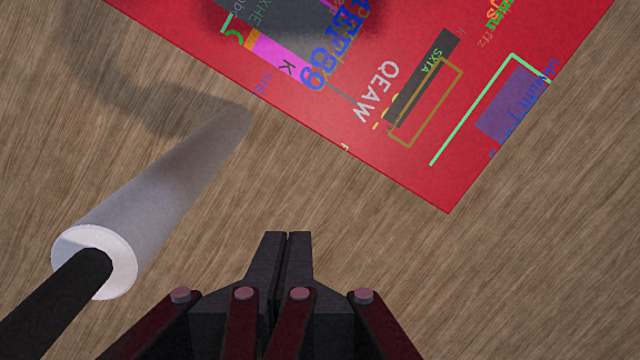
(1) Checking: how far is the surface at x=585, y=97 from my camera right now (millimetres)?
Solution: 1203 millimetres
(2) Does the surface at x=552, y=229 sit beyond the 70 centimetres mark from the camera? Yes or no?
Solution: yes
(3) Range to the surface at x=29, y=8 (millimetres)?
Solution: 1143 millimetres
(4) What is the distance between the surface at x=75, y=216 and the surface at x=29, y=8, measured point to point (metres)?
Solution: 0.577 metres
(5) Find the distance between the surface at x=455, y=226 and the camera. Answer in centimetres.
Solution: 133.0 centimetres
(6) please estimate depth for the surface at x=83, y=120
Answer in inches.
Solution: 48.6 inches
